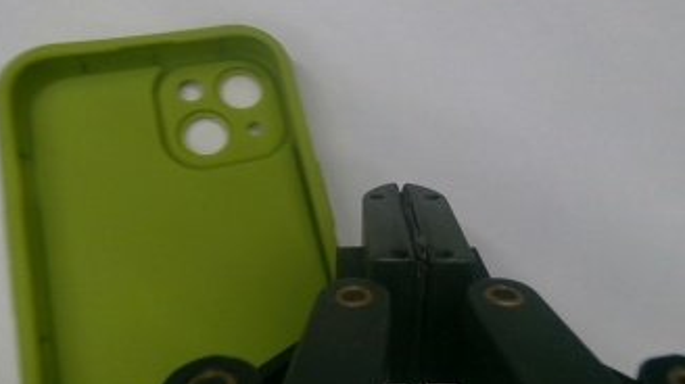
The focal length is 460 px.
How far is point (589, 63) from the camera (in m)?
0.175
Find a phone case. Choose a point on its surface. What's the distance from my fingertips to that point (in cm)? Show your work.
Where the fingertips would meet: at (396, 220), depth ≈ 11.2 cm
Phone case: at (172, 228), depth ≈ 12.6 cm
Ahead = object depth − fingertip depth = 12.6 − 11.2 = 1.4 cm
Right of the fingertips ≈ -6.1 cm
Down from the fingertips ≈ 0.3 cm
Distance = √(ahead² + right² + down²) = √(1.4² + (-6.1)² + 0.3²) = 6.3 cm
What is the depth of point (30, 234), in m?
0.116
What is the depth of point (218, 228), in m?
0.129
